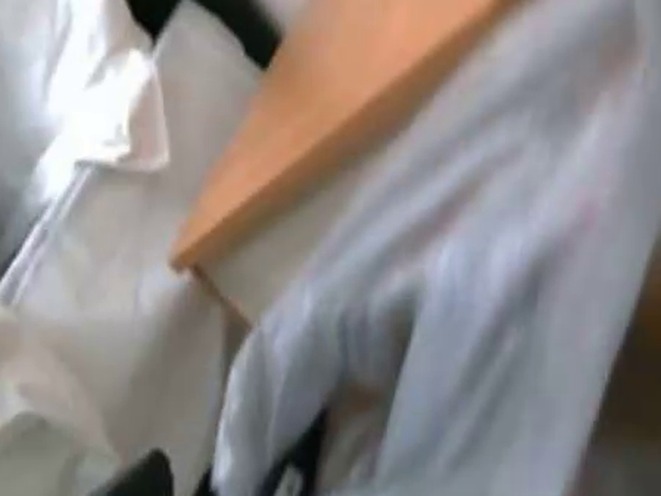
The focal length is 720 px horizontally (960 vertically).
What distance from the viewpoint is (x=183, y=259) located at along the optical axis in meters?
0.572

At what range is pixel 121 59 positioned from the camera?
73.5 centimetres

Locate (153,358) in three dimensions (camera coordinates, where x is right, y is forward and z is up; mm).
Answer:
(-152, 639, -74)

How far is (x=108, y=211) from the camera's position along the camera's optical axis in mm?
668

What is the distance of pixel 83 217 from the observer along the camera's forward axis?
658 millimetres

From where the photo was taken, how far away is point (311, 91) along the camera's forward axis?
521 mm

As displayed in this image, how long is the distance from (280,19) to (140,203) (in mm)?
263

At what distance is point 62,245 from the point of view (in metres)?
0.641

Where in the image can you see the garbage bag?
[471,345]

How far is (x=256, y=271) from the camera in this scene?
0.557m

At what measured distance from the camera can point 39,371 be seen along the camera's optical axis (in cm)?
52.0

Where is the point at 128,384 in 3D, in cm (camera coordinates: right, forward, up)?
(-16.9, 62.1, -8.8)
